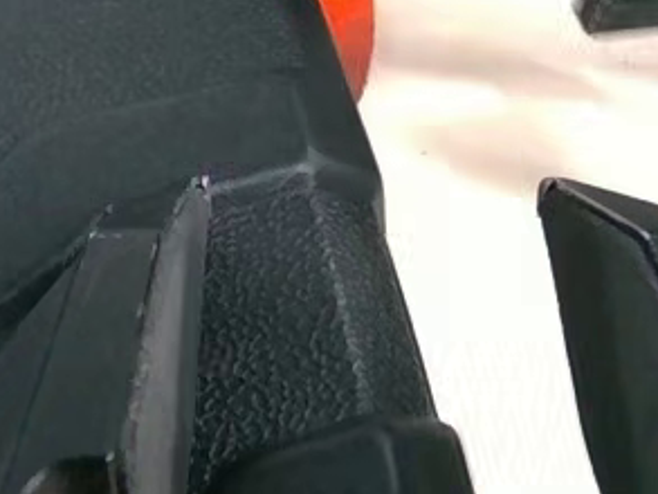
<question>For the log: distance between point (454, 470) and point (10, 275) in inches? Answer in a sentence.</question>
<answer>The distance of point (454, 470) from point (10, 275) is about 2.2 inches.</answer>
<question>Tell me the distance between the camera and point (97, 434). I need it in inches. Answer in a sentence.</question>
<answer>By my estimate, point (97, 434) is 2.6 inches from the camera.</answer>
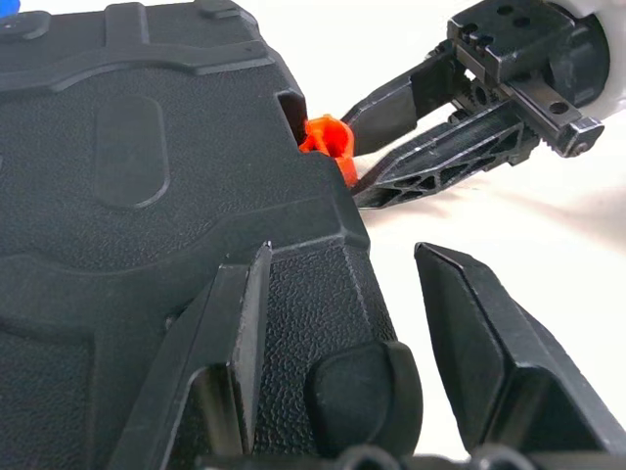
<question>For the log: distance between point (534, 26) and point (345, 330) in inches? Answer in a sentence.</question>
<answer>The distance of point (534, 26) from point (345, 330) is about 5.0 inches.</answer>
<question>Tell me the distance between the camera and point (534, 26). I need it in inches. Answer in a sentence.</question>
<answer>By my estimate, point (534, 26) is 5.3 inches from the camera.</answer>
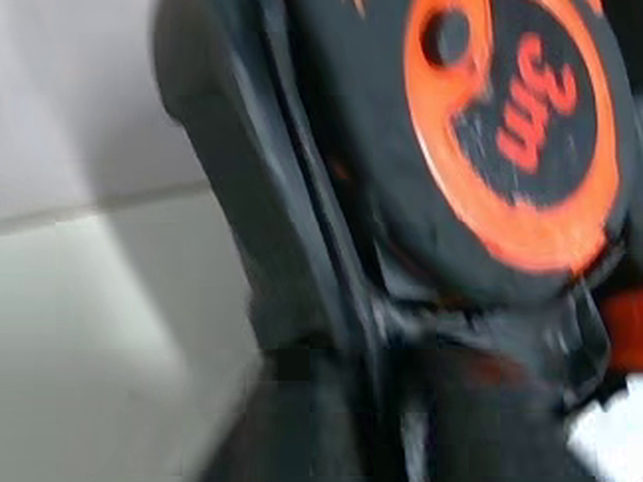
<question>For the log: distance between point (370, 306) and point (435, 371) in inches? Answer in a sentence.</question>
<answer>The distance of point (370, 306) from point (435, 371) is about 0.4 inches.</answer>
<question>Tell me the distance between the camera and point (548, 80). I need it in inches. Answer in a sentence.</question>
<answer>By my estimate, point (548, 80) is 4.2 inches from the camera.</answer>
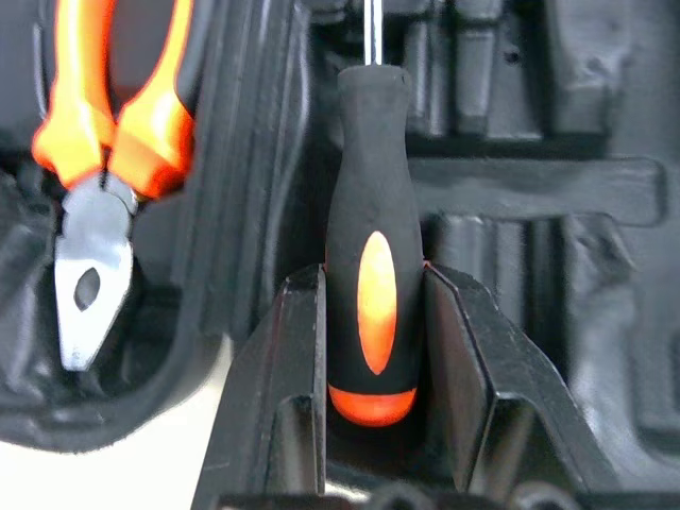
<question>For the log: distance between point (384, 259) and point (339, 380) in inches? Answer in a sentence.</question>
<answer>The distance of point (384, 259) from point (339, 380) is about 1.1 inches.</answer>
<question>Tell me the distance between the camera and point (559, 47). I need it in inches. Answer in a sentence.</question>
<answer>By my estimate, point (559, 47) is 4.0 inches from the camera.</answer>
